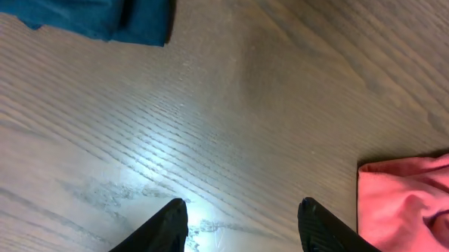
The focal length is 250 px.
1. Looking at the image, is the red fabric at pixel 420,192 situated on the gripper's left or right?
right
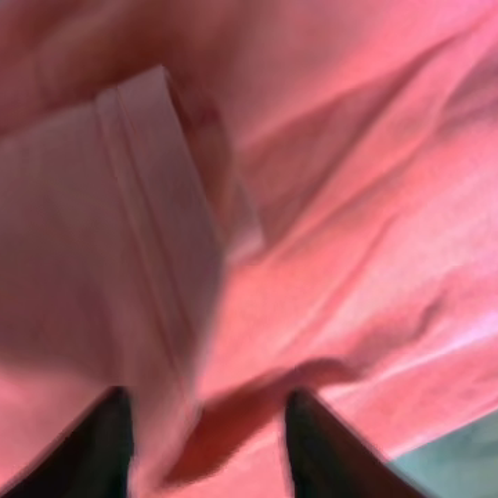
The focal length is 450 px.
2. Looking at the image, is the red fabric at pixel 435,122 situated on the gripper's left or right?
right
